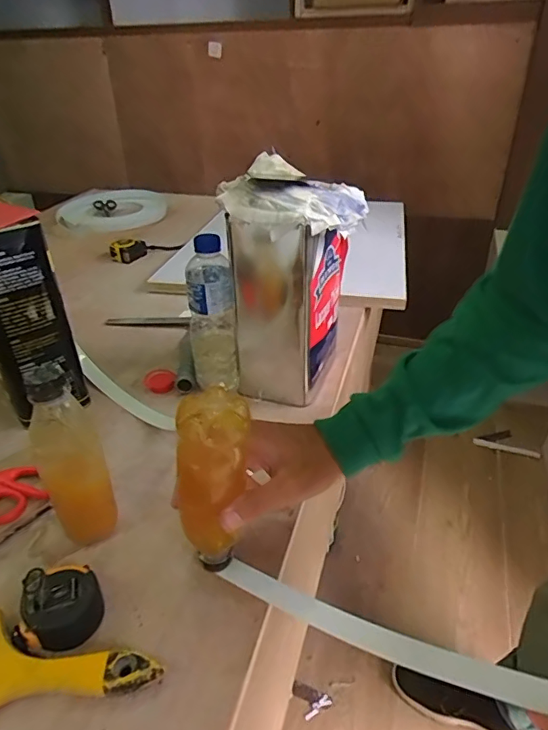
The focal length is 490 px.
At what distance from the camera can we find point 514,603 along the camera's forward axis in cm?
103.7

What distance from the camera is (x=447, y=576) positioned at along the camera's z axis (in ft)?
3.616

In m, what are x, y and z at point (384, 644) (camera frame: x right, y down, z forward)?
(0.081, 0.203, 0.356)

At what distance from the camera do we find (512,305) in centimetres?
35.5

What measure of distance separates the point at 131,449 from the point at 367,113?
1254 mm

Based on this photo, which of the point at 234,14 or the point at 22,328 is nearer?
the point at 22,328

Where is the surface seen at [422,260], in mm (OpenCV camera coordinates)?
(487, -343, 1602)

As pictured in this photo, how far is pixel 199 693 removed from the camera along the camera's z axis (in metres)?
0.351

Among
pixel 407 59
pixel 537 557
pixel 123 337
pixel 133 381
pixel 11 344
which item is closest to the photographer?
pixel 11 344

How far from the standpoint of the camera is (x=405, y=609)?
1053 mm

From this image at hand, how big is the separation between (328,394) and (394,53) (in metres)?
1.138

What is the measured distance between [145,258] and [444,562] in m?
0.956

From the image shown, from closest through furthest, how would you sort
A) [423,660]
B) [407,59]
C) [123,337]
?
[423,660] → [123,337] → [407,59]

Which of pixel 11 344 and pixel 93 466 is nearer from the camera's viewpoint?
pixel 93 466

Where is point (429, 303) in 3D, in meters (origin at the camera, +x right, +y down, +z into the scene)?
(0.523, -0.207, 1.649)

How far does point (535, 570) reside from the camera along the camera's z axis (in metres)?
1.106

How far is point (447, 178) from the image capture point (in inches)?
59.43

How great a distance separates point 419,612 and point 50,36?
5.211 feet

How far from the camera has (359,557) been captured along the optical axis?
1.151 metres

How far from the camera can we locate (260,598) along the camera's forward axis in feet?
1.355

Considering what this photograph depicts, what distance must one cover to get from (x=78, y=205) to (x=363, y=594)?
44.97 inches

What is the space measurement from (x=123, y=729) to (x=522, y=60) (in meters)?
1.676

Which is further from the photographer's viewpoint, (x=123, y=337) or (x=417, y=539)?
(x=417, y=539)
